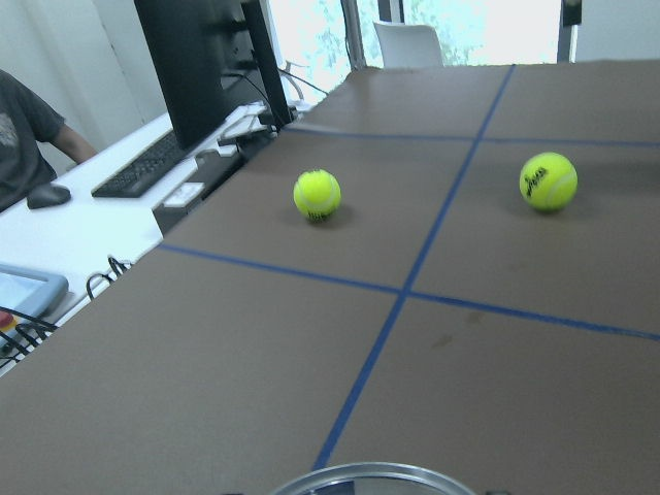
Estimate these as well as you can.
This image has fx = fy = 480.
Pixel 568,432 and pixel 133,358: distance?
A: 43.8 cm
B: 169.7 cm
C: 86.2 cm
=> A
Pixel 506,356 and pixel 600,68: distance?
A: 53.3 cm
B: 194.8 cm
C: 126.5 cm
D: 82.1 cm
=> D
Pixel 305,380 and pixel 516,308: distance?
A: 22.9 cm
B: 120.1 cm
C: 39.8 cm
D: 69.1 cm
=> A
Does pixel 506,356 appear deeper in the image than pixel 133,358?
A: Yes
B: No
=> B
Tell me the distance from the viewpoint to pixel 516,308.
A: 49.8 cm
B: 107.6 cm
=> A
